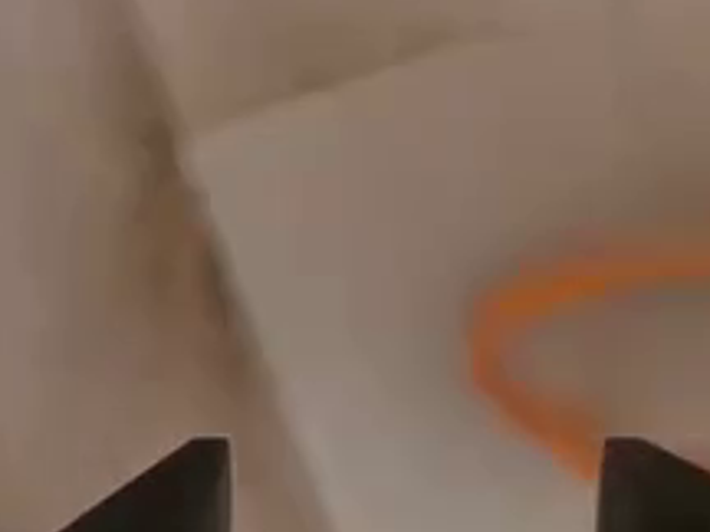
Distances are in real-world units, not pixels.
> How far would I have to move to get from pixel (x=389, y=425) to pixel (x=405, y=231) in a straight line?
around 23 mm
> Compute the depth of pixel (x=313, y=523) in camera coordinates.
around 128 mm
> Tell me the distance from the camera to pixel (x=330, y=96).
around 112 mm
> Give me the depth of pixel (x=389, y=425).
around 123 mm
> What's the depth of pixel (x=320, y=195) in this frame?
around 116 mm
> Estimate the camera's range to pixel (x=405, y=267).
around 117 mm
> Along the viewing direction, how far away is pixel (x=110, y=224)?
around 119 mm
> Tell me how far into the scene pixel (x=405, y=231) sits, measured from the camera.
around 116 mm
